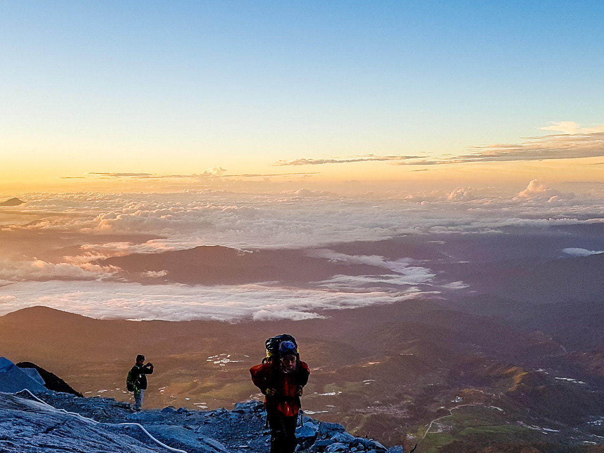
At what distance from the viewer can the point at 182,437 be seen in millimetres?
13728

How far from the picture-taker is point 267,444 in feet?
51.8

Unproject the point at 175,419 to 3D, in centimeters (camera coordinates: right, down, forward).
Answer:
(-476, 727, 1933)

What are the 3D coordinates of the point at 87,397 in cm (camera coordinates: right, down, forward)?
(-947, 755, 2235)

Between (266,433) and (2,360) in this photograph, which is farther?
(2,360)

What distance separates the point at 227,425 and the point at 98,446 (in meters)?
9.56

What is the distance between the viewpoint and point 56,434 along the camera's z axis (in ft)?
28.5

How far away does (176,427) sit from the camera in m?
15.4

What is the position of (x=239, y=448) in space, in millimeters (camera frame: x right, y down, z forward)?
(-1876, 6579, 15380)

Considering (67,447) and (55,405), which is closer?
(67,447)

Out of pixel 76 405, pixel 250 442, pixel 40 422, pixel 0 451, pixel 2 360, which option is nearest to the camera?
pixel 0 451

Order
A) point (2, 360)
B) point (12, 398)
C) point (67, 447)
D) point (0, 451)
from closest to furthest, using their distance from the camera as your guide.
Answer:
1. point (0, 451)
2. point (67, 447)
3. point (12, 398)
4. point (2, 360)

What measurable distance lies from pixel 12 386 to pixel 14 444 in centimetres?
1884

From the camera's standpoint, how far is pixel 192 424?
18.2 m

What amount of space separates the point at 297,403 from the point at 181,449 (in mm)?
4206

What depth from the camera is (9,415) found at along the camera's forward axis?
947cm

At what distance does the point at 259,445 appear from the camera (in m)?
15.7

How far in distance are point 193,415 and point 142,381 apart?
3.46m

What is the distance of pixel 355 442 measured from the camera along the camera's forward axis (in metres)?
13.8

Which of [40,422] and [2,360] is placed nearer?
[40,422]

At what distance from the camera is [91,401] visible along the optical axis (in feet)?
69.2

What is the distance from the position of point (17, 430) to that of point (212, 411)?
1284 centimetres

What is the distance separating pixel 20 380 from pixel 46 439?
18168mm
